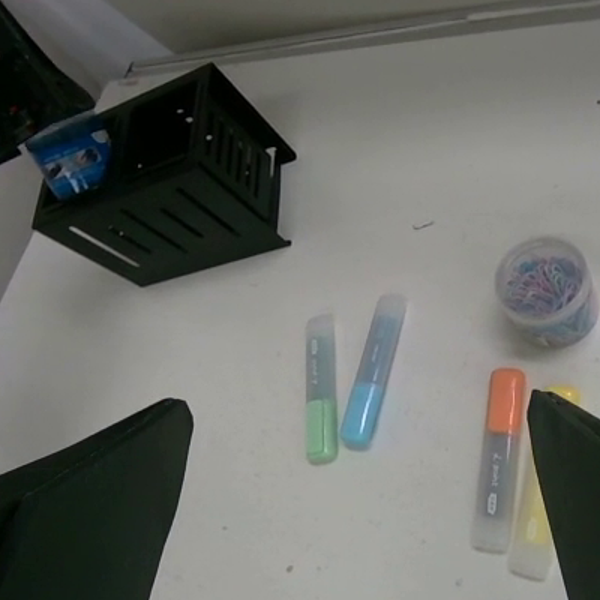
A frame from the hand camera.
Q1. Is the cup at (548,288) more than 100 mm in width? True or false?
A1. False.

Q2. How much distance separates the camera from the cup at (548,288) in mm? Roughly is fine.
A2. 371

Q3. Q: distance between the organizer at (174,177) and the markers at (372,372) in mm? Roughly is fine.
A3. 214

